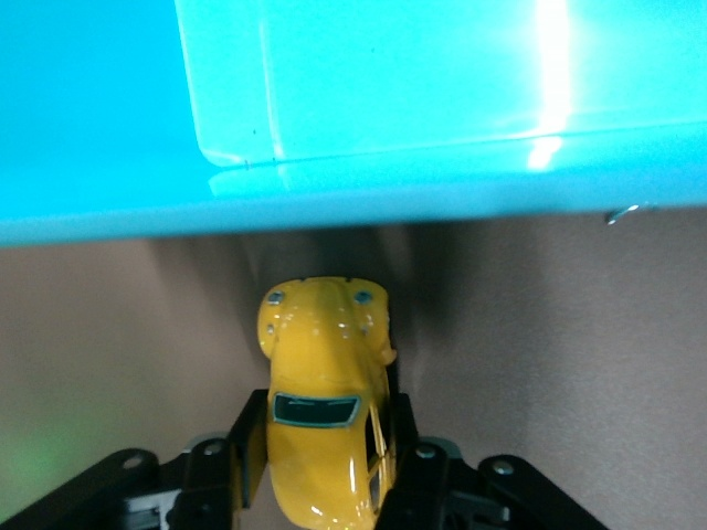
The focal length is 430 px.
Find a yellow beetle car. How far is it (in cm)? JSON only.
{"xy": [323, 326], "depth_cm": 14.0}
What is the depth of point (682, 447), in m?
0.147
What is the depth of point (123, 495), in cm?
10.1
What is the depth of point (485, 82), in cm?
13.1
